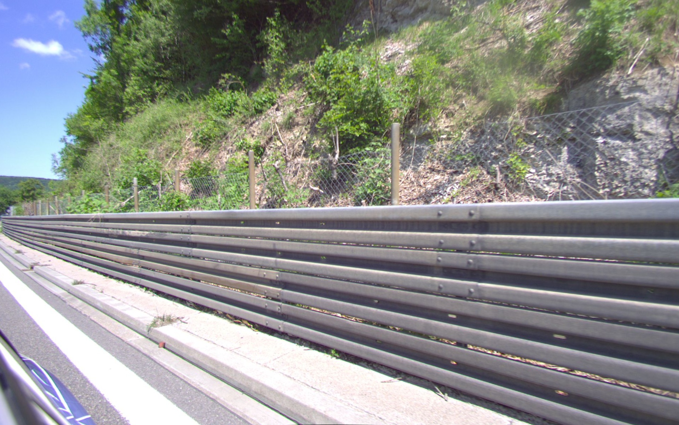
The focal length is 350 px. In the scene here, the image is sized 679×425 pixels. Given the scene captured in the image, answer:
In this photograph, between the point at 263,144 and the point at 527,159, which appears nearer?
the point at 527,159

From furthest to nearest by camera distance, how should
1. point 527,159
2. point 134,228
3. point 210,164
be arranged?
point 210,164 > point 134,228 > point 527,159

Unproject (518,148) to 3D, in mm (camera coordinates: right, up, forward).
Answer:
(2709, 892, 5177)

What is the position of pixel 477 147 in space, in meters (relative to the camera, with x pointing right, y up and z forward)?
(2.34, 1.00, 5.74)

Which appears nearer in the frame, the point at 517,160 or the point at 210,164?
the point at 517,160

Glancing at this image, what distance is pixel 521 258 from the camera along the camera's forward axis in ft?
6.92

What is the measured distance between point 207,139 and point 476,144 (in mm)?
9987

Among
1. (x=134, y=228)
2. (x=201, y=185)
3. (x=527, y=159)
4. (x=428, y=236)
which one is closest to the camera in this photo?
(x=428, y=236)

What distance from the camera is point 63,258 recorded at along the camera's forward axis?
10368 mm

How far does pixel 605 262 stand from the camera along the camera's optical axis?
186 centimetres

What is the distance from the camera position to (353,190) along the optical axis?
6.82 m

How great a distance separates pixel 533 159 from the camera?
508cm

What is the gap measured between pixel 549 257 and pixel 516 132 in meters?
3.76

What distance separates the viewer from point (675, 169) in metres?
3.97

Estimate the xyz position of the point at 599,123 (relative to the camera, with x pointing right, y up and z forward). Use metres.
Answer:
(3.36, 1.08, 4.47)

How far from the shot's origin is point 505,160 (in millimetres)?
5314

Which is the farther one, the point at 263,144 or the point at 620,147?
the point at 263,144

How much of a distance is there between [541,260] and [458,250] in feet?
1.64

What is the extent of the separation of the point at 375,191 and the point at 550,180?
8.20 feet

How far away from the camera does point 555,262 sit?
201 cm

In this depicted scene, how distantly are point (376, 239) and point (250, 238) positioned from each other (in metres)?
1.72

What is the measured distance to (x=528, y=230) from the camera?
6.93ft

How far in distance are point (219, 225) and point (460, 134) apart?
13.7 ft
